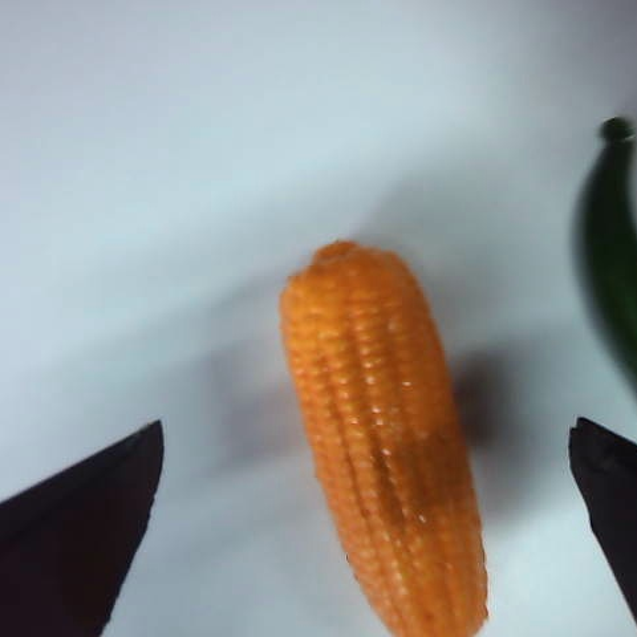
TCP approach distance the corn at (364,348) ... 5.3 cm
